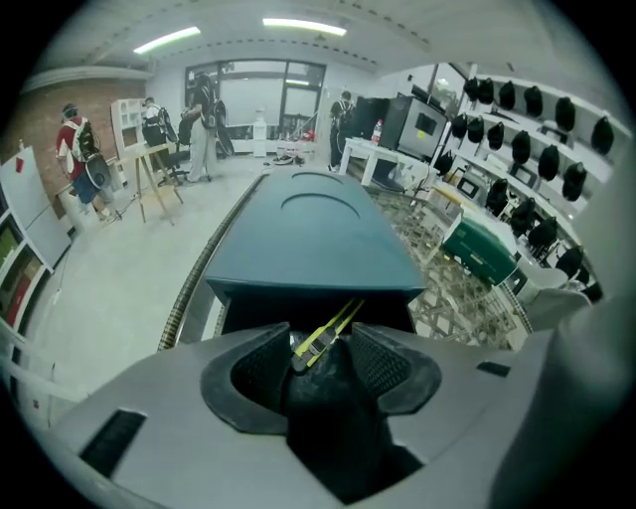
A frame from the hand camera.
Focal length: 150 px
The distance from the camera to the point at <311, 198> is 142 mm.
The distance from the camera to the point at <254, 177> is 2079 mm.
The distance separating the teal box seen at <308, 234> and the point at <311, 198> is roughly 50 mm.
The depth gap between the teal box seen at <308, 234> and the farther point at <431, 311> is 63 mm.
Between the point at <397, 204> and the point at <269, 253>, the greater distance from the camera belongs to the point at <397, 204>.
